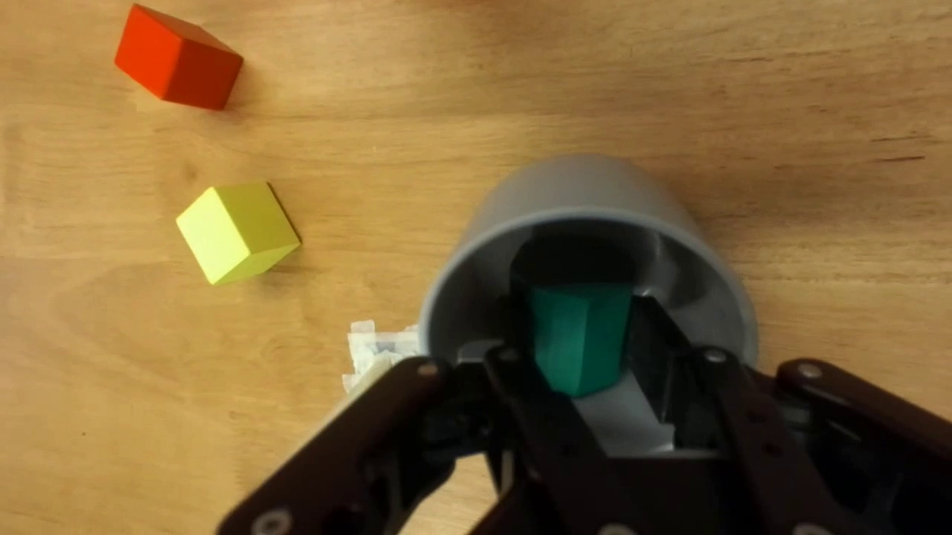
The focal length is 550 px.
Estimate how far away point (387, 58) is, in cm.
22.4
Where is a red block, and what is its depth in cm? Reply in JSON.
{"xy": [178, 63], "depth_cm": 22.5}
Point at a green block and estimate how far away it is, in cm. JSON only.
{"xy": [579, 342], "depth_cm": 15.5}
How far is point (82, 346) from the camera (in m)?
0.316
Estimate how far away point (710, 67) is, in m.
0.183
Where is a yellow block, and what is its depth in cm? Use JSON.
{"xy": [238, 234], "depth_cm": 22.8}
